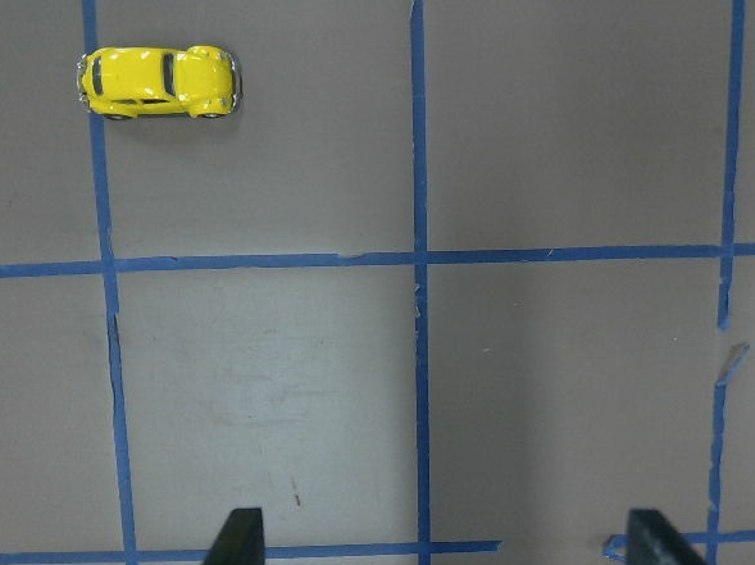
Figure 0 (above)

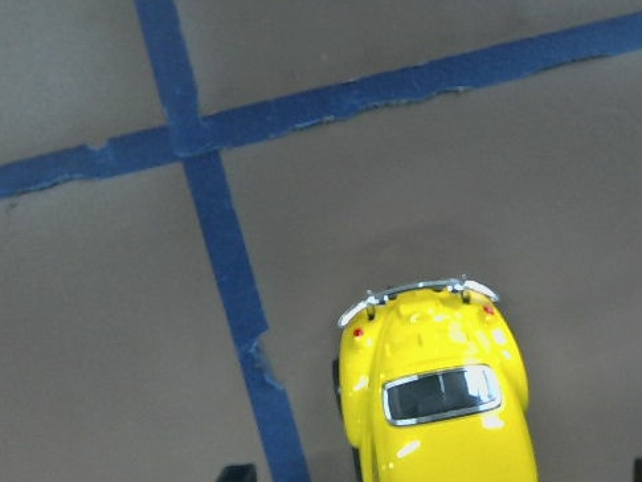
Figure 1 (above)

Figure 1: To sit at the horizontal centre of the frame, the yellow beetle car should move left.
